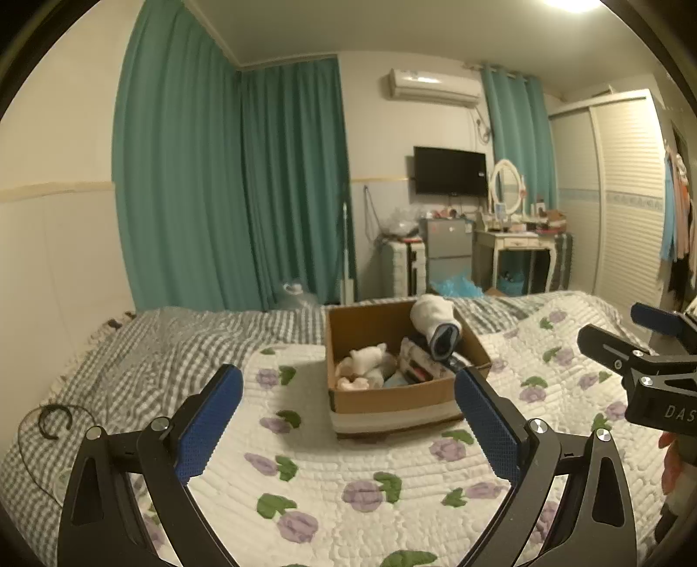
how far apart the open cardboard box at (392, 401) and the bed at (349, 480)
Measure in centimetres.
11.4
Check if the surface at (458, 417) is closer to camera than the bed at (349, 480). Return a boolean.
false
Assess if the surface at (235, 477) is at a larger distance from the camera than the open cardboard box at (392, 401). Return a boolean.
false
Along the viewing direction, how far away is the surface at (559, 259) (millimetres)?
1913
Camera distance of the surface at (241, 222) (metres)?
2.014
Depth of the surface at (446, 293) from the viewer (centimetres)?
168.8
